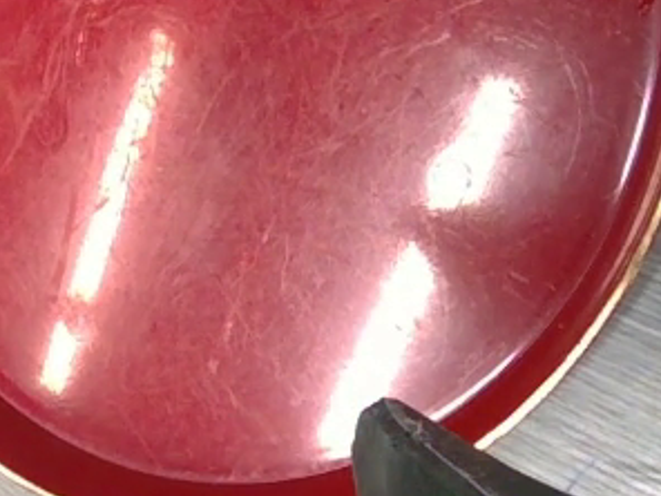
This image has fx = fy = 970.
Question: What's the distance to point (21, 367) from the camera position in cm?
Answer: About 34.4 cm

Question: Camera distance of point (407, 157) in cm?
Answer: About 29.3 cm

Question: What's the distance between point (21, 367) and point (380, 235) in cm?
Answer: About 14.4 cm

